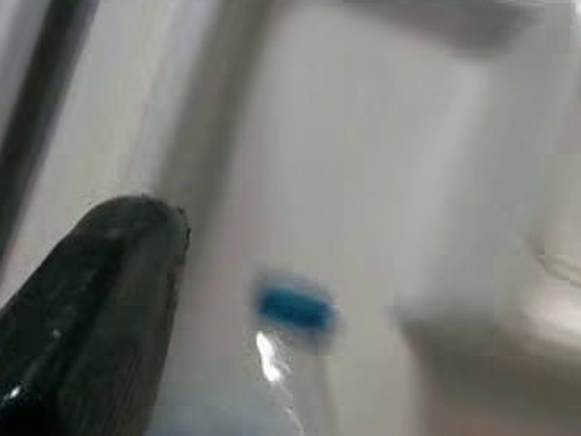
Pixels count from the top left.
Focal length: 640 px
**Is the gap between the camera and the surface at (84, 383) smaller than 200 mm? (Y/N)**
Y

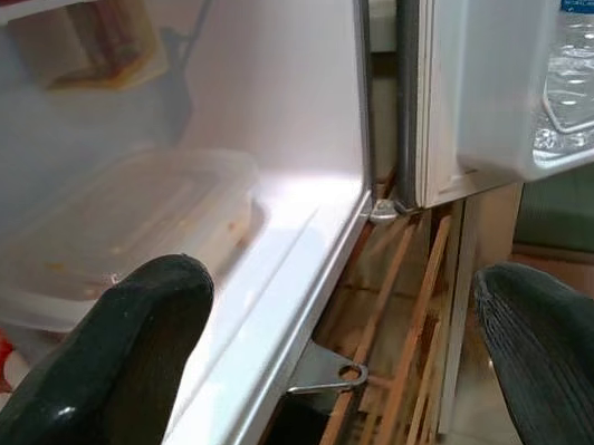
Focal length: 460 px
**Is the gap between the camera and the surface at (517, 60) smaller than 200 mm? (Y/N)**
N

